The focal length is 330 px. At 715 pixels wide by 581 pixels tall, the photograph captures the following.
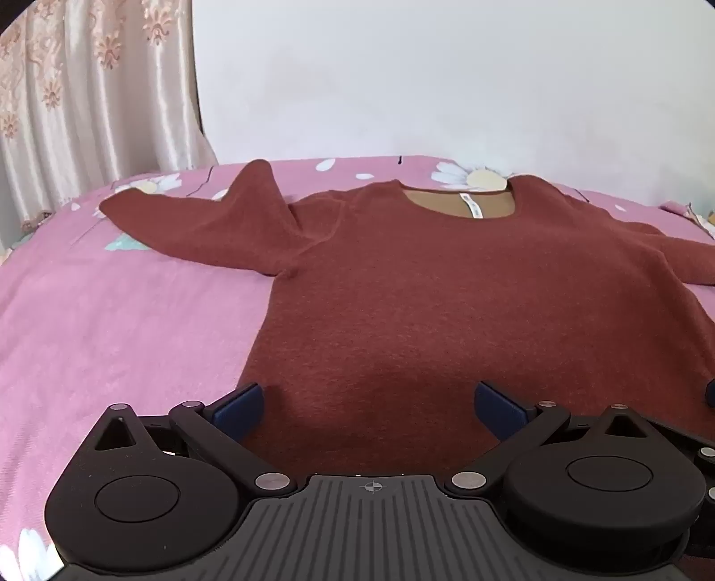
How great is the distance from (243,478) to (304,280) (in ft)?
0.63

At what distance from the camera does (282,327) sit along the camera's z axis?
0.662ft

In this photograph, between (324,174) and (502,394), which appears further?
(324,174)

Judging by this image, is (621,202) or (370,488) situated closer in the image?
(370,488)

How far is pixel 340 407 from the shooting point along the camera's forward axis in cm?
15.9

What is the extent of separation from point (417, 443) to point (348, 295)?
0.396ft

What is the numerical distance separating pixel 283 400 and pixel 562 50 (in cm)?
61.7

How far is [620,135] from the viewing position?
0.43 metres

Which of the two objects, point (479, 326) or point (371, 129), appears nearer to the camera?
point (479, 326)

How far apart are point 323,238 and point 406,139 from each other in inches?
11.25

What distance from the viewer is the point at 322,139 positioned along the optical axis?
0.48 m

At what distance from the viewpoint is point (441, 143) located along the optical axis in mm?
482

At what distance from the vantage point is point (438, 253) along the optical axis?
11.22 inches

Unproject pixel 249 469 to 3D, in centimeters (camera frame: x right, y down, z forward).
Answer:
(-2.8, 3.7, 6.5)

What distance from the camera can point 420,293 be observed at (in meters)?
0.24

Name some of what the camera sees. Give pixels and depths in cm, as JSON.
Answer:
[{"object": "rust-red long-sleeved sweater", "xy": [402, 291], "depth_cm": 23.9}, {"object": "pink bedspread", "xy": [112, 322], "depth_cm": 22.1}, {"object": "narrow white label", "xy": [472, 206], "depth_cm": 36.1}]

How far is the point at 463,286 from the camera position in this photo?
0.24 meters

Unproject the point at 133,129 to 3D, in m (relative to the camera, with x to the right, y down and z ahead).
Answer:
(-0.505, -0.373, 0.500)
